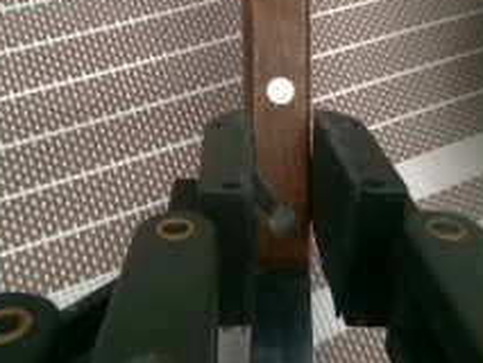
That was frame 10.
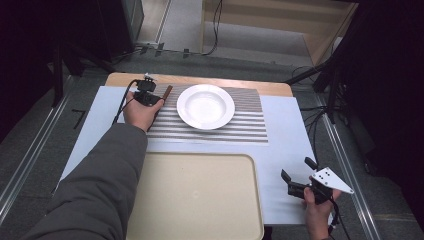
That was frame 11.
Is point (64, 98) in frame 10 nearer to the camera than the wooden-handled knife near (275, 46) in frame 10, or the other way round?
the wooden-handled knife near (275, 46) in frame 10
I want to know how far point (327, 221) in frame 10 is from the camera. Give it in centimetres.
9 centimetres
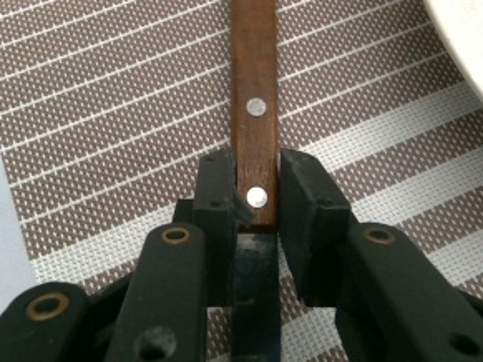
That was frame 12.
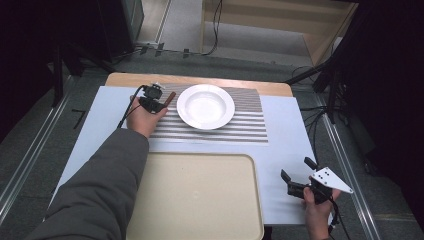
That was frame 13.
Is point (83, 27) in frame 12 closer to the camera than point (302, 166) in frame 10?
no
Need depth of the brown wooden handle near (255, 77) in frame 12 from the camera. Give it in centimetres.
10 centimetres
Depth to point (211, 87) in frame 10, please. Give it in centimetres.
14 centimetres
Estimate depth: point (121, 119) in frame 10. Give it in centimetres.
13 centimetres
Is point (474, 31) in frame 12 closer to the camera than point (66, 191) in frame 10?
yes
